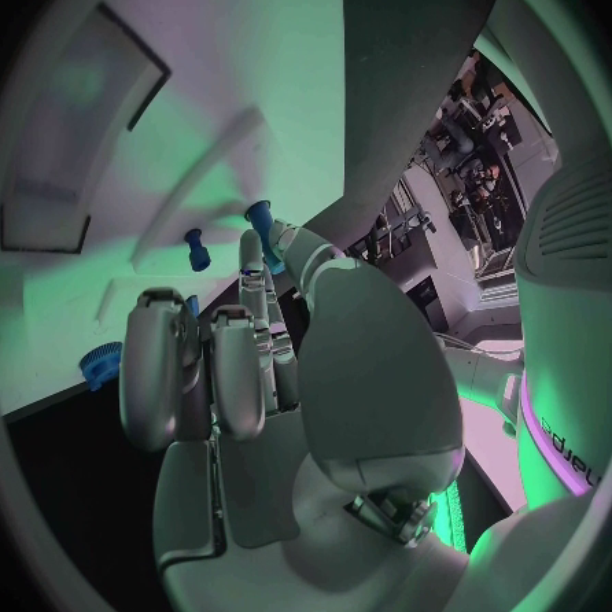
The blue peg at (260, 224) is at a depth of 0.12 m.
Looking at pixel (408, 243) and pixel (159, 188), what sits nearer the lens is pixel (159, 188).
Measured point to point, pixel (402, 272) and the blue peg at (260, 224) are 1.50 m apart.
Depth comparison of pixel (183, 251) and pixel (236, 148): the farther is pixel (183, 251).
